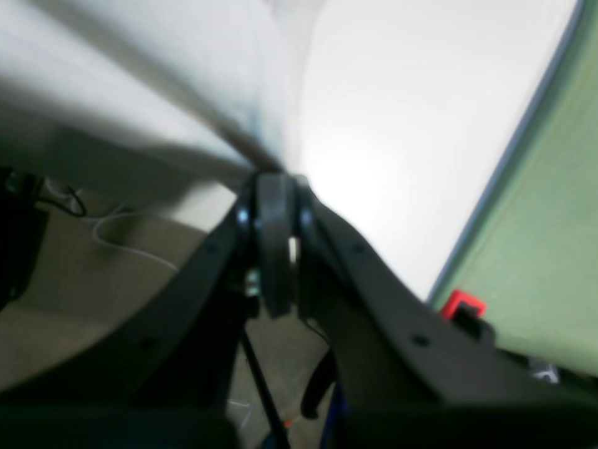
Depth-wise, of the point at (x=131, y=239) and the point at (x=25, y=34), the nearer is the point at (x=25, y=34).
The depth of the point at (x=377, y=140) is 176 millimeters.
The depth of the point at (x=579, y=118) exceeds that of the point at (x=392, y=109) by 42 millimeters.
